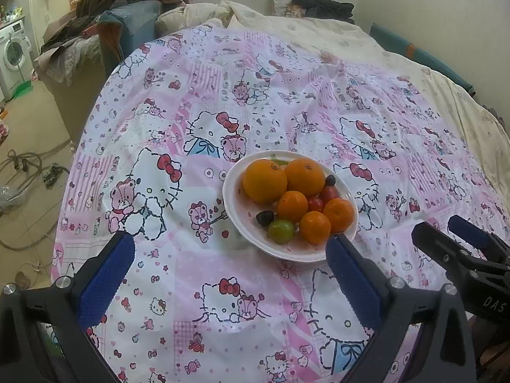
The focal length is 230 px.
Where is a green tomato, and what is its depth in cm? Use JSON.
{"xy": [280, 231], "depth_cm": 26.4}
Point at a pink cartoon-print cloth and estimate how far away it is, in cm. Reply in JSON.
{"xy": [204, 310], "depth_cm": 19.8}
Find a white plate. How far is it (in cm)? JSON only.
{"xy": [241, 209], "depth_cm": 29.6}
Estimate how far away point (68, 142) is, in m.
1.046
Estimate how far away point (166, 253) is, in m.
0.237
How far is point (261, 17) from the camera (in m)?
0.828
